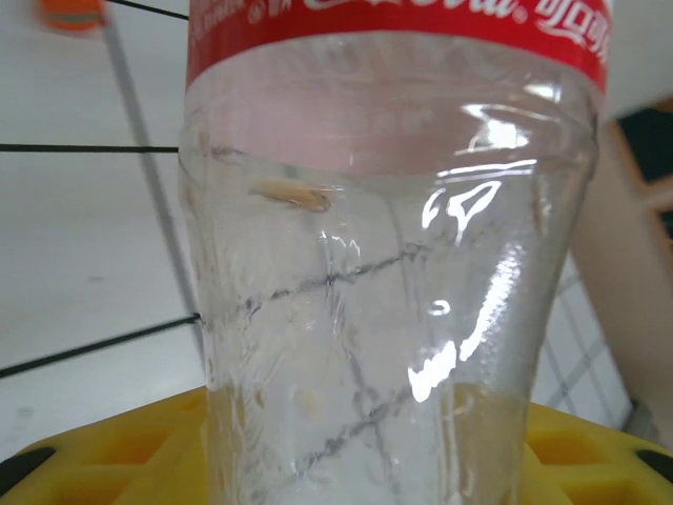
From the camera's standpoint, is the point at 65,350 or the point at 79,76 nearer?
the point at 65,350

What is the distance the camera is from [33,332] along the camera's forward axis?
177mm

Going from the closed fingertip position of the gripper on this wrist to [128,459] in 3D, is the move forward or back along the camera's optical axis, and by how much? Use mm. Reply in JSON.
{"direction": "back", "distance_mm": 24}

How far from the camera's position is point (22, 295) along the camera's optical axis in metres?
0.18

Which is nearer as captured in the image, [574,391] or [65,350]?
[65,350]

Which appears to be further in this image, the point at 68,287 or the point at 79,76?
the point at 79,76

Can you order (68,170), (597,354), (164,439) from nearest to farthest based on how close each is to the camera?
(164,439), (68,170), (597,354)

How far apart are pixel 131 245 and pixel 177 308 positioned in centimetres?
4.0

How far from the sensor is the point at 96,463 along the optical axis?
61 millimetres

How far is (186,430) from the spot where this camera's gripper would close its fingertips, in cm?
3.6

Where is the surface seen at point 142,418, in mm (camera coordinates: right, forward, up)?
(-34, 74, -29)

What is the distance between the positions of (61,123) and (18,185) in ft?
0.13

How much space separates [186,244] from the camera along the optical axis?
0.768 ft

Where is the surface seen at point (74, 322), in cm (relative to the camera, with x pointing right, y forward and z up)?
(-11.8, 18.8, -3.1)

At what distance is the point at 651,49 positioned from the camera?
0.57 m

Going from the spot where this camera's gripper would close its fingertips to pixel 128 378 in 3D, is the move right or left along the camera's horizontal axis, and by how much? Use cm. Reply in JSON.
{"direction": "left", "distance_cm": 9.9}

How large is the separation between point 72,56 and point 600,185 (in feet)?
2.30

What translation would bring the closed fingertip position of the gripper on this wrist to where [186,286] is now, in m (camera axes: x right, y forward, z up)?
(-0.082, 0.133, 0.017)

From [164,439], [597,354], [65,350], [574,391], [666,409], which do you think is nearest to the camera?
[164,439]

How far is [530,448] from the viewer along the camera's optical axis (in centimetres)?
6.7

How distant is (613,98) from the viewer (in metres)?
0.61

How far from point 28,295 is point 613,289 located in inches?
29.52

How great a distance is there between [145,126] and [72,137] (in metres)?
0.04

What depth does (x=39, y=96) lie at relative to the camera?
0.21 m

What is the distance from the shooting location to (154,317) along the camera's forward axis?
8.30 inches

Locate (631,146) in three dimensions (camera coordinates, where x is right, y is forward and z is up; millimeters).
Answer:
(440, 610, 160)

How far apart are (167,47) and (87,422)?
0.732 ft
